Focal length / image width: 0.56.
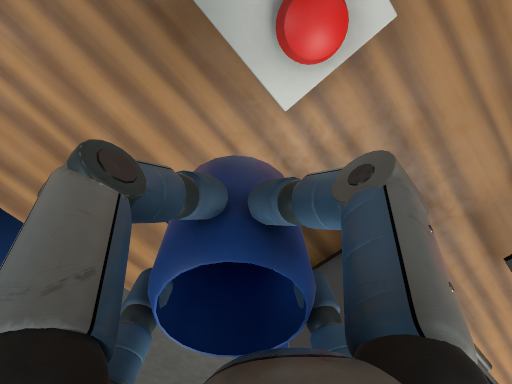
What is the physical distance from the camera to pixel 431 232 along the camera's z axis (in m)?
0.07

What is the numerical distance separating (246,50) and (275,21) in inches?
1.49

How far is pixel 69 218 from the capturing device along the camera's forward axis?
0.203 feet

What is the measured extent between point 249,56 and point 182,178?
22.5 cm

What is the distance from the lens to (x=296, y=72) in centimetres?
30.5

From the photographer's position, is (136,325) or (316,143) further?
(316,143)

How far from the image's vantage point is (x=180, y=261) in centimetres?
12.7

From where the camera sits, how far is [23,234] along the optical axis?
6.0cm

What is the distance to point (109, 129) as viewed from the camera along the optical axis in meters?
0.38

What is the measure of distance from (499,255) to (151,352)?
1.95 metres

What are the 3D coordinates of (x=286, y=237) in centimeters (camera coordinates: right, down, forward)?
(1.5, 2.2, 14.1)

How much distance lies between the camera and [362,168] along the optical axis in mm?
88

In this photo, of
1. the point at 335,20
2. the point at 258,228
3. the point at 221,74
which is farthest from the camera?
the point at 221,74

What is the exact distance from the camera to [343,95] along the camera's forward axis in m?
0.37

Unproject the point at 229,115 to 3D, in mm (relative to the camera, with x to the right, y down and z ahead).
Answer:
(-34, -99, 379)

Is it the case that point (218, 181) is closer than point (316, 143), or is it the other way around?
point (218, 181)

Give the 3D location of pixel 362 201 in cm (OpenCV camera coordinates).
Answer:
(2.8, 0.3, 7.7)

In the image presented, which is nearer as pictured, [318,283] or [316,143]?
[318,283]

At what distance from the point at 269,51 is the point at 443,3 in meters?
0.21

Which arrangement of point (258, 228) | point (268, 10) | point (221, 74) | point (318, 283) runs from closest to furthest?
point (258, 228) < point (318, 283) < point (268, 10) < point (221, 74)

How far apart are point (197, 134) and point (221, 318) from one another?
264mm

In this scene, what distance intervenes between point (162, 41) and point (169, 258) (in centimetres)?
29.7

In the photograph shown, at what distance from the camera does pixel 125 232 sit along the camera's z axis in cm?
7.2
